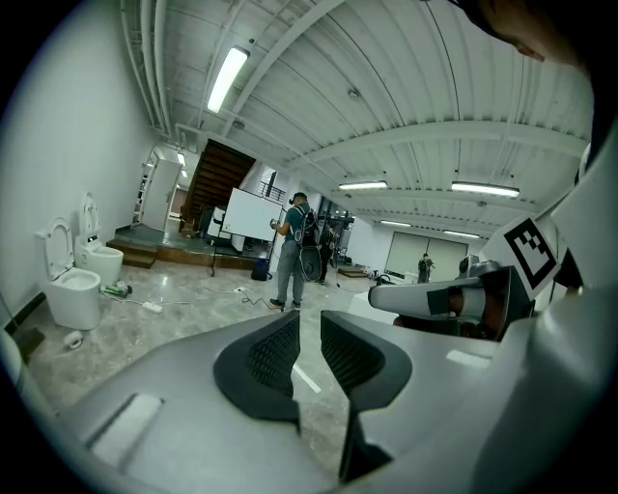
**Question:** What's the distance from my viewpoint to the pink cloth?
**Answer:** not visible

**Question:** Where in the image can you see the whiteboard?
**Answer:** <248, 213>

